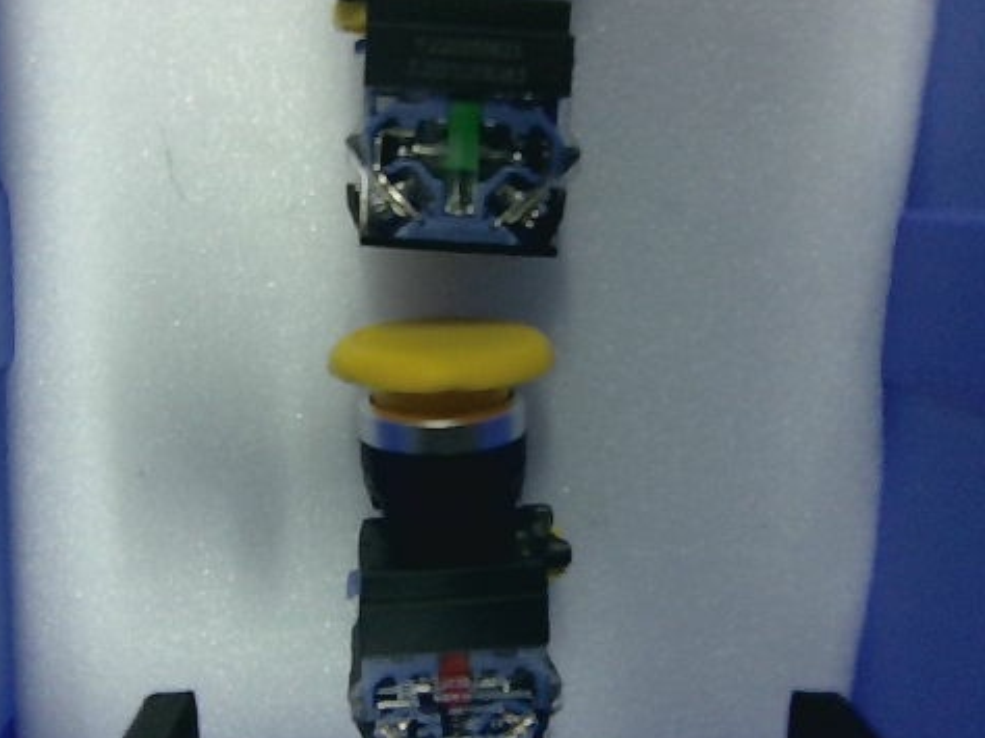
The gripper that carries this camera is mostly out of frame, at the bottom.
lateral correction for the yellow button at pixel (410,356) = 0.015 m left
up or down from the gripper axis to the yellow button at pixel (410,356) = up
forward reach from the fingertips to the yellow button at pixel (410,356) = 0.013 m
